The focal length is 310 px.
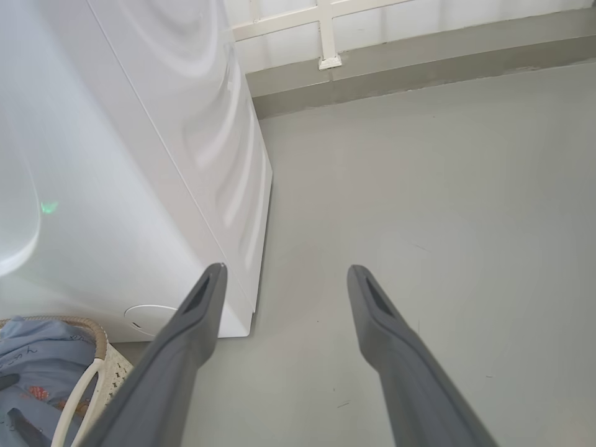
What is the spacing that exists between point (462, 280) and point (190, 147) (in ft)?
1.321

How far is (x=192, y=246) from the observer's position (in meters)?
0.292

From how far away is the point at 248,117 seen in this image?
0.550 m

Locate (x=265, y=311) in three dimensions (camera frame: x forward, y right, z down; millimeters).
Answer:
(469, -50, 136)

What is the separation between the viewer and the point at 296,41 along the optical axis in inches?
36.28

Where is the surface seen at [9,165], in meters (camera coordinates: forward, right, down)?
(0.237, -0.247, -0.050)

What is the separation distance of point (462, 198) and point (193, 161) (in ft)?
1.547

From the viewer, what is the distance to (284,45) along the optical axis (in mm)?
928

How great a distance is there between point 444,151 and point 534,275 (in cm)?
32.9

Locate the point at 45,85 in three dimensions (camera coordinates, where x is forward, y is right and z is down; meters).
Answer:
(0.176, -0.159, -0.087)

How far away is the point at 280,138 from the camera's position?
0.866 m

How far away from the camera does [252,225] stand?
497 mm

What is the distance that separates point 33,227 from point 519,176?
2.392 feet

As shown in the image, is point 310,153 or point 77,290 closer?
point 77,290

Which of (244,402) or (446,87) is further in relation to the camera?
(446,87)

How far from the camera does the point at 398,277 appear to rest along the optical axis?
0.468 m

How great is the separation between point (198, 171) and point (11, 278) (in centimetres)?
26.5

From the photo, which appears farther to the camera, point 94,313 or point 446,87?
point 446,87

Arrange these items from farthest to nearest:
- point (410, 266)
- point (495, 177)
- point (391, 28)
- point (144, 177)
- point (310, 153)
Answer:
point (391, 28) > point (310, 153) > point (495, 177) > point (410, 266) > point (144, 177)

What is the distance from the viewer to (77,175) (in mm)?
225

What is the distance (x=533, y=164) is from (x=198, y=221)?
616 mm

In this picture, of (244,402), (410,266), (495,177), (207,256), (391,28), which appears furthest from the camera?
(391,28)

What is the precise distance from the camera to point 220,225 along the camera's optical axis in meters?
0.362
